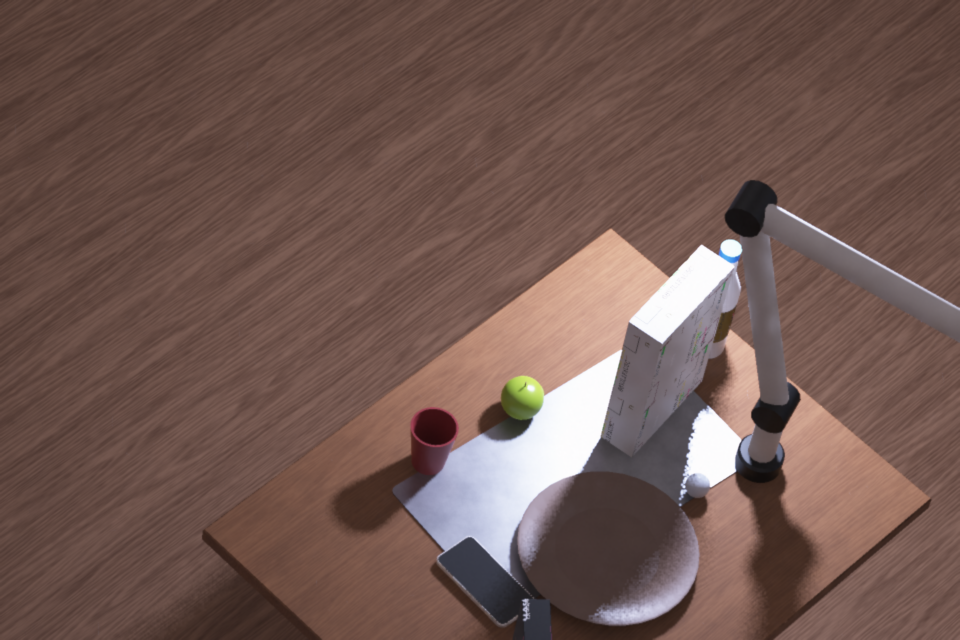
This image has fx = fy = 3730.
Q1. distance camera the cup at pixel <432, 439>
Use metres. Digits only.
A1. 5.37

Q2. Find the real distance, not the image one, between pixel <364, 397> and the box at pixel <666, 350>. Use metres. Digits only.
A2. 1.05

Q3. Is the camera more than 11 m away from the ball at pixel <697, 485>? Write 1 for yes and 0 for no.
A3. 0

